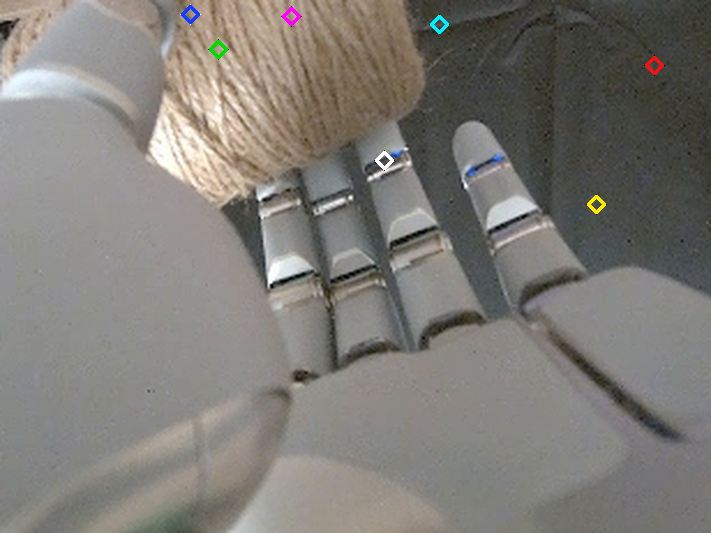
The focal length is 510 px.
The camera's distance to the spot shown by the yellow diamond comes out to 40.9 centimetres.
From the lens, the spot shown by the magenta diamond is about 10.8 centimetres away.
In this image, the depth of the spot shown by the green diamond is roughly 10.8 centimetres.
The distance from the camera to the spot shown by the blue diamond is 10.7 centimetres.
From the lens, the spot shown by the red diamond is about 40.7 centimetres away.
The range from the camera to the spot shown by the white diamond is 13.5 centimetres.
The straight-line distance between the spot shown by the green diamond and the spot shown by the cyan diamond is 39.7 centimetres.
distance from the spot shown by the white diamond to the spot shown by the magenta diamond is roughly 4.2 centimetres
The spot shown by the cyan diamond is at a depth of 45.8 centimetres.
